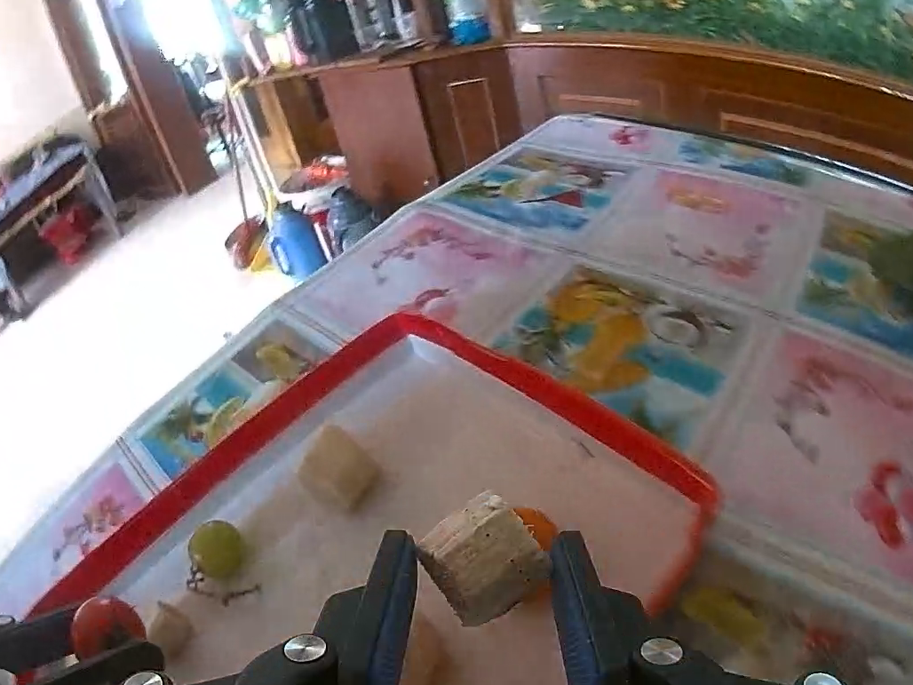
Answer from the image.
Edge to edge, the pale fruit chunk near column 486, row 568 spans 23 mm.
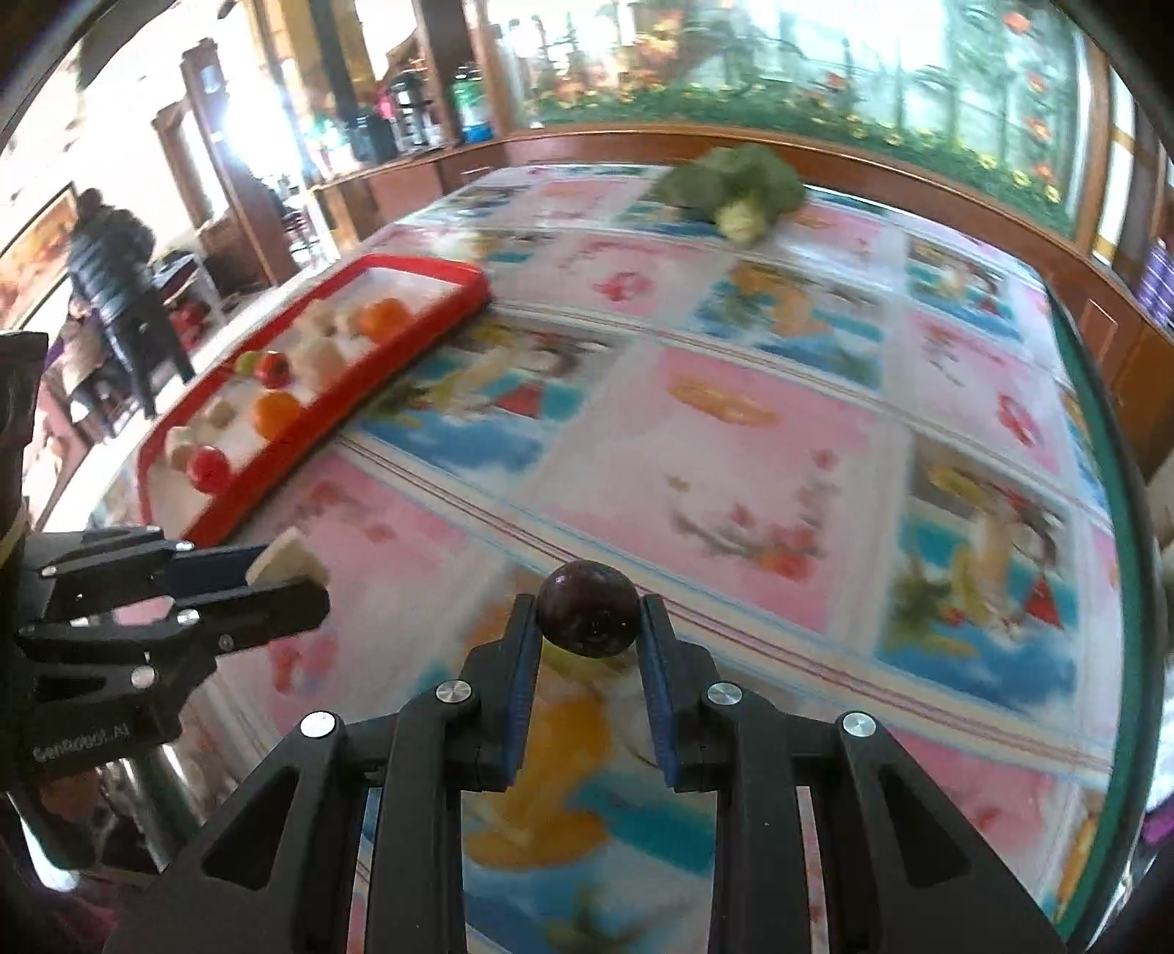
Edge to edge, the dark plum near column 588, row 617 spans 26 mm.
